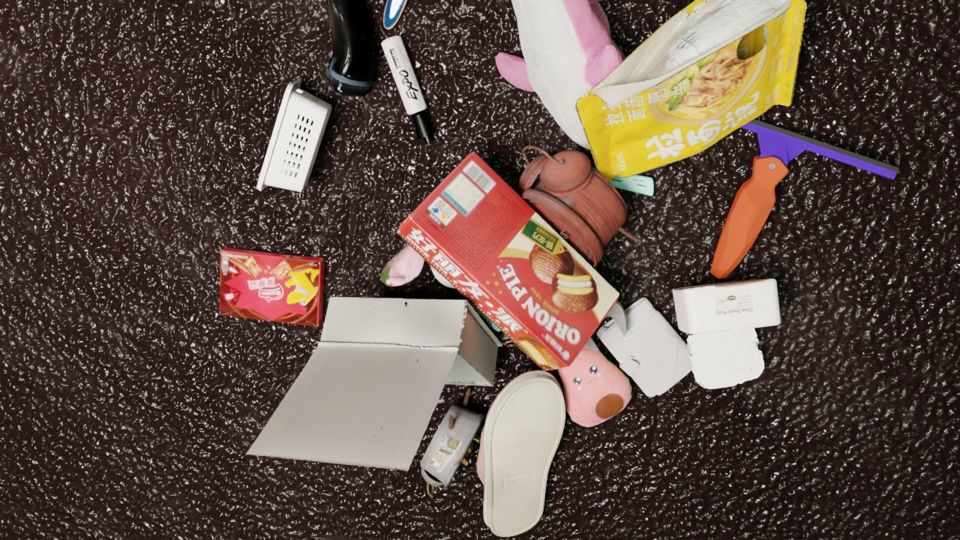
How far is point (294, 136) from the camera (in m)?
0.792
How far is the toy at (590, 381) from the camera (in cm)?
88.0
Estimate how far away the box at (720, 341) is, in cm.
82.4
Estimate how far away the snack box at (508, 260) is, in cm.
76.4
